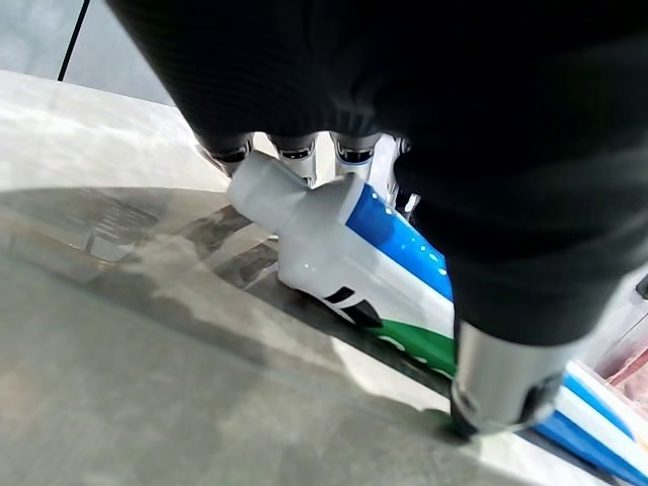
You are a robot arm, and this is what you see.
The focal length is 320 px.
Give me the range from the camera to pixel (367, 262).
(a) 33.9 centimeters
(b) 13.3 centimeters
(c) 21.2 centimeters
(b) 13.3 centimeters
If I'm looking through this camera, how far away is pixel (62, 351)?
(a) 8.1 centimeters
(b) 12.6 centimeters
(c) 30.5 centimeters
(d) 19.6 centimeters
(a) 8.1 centimeters
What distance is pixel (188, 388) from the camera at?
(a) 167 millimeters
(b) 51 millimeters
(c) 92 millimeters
(c) 92 millimeters
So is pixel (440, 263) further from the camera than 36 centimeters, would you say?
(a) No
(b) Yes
(a) No
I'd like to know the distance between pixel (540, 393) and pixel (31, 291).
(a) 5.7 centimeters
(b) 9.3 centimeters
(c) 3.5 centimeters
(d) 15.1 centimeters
(d) 15.1 centimeters
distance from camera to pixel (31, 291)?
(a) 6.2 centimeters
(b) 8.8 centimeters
(b) 8.8 centimeters
